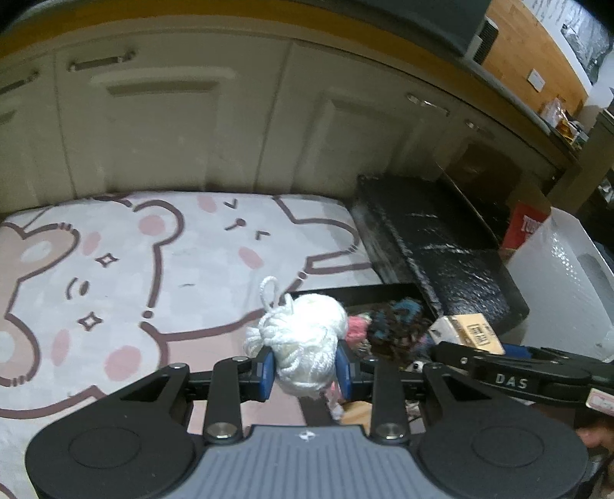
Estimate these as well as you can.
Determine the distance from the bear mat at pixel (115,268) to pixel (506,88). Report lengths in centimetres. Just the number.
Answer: 76.6
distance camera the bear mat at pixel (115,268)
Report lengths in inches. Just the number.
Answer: 13.4
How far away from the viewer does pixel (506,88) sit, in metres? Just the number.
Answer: 0.370
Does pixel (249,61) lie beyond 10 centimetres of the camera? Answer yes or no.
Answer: Yes.
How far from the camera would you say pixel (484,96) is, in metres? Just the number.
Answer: 0.393
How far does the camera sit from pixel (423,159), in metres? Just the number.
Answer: 0.543
